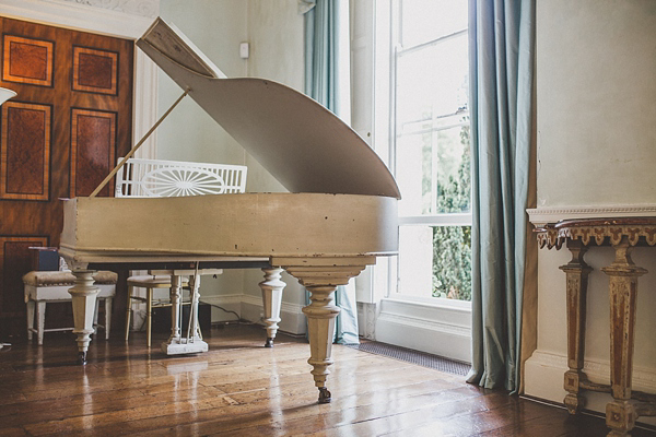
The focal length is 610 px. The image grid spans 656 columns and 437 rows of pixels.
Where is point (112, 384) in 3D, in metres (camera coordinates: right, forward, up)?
(-1.06, 2.97, -0.81)

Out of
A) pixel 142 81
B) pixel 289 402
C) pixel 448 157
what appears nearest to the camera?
pixel 289 402

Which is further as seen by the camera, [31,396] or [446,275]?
[446,275]

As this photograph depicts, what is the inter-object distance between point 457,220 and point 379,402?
1.38 metres

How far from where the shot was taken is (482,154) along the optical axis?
3.00 m

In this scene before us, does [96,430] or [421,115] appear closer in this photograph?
[96,430]

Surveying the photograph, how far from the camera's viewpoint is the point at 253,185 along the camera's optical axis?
5.24 m

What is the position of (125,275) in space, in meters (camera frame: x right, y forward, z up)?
(-1.60, 4.78, -0.45)

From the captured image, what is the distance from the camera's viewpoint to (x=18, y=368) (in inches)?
130

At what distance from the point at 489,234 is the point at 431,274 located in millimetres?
1034

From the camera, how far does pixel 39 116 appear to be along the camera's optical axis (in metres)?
4.52

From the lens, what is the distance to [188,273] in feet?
11.7

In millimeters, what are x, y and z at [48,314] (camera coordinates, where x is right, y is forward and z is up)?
(-2055, 4465, -704)

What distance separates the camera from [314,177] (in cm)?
285

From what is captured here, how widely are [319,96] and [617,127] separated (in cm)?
233

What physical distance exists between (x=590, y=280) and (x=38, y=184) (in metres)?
3.82

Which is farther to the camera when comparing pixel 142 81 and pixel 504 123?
pixel 142 81

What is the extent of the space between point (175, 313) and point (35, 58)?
7.68ft

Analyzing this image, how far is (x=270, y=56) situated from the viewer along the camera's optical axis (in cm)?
515

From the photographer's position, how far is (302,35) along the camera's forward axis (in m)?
4.72

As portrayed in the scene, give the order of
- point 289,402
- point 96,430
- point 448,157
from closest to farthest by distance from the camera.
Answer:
point 96,430, point 289,402, point 448,157

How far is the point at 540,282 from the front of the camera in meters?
2.76

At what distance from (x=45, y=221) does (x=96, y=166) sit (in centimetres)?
56
